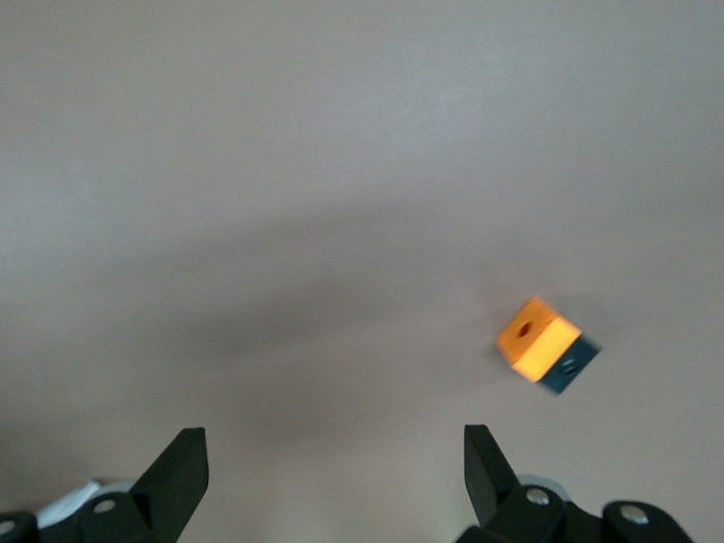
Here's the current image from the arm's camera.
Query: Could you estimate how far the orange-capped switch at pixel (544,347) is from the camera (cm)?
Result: 47.2 cm.
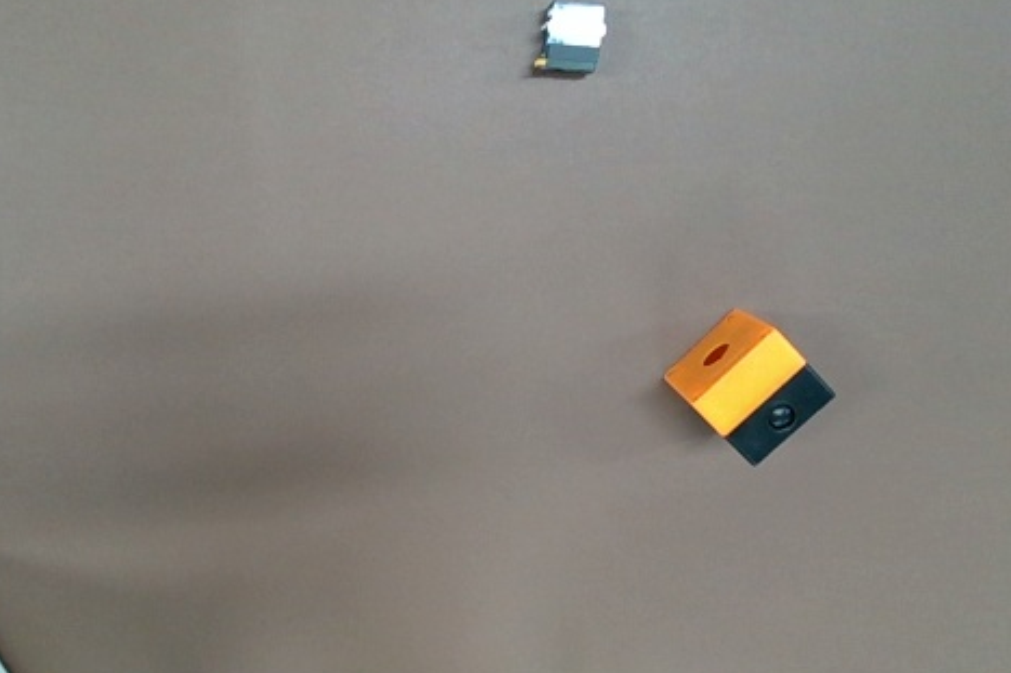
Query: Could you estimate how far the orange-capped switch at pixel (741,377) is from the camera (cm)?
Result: 54.4 cm.
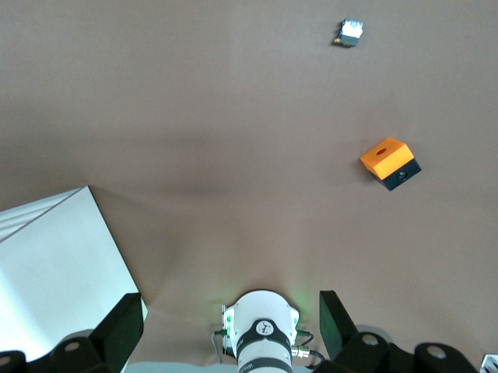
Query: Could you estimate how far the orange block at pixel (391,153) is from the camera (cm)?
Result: 56.2 cm.
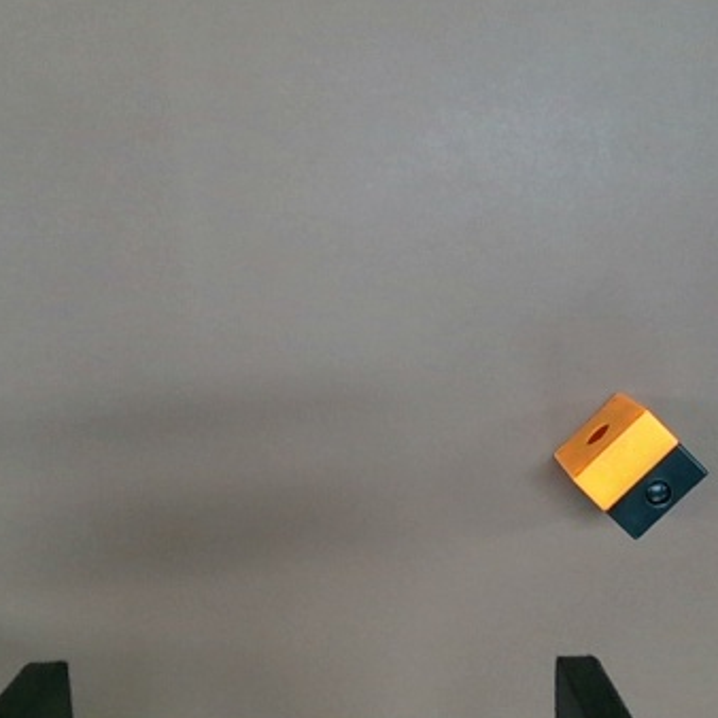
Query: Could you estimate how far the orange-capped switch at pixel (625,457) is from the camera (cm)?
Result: 57.5 cm.
